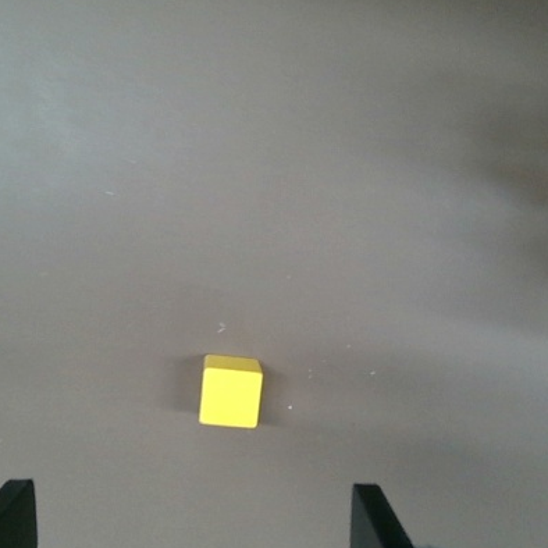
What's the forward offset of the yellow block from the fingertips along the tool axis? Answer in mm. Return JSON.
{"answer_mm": 285}
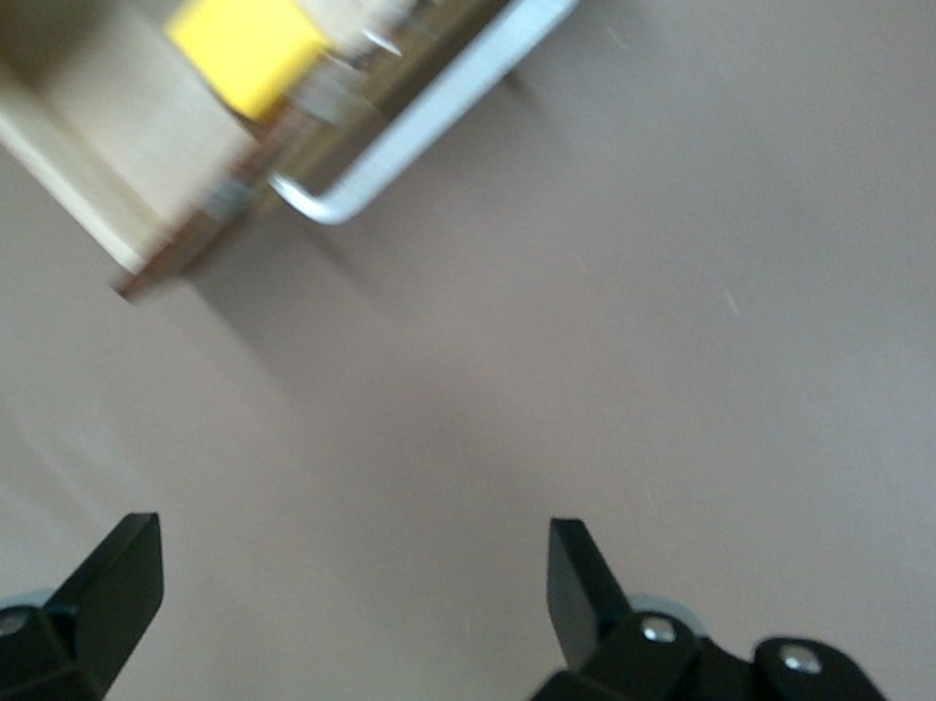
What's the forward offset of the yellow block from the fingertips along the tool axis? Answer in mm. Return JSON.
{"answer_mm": 139}
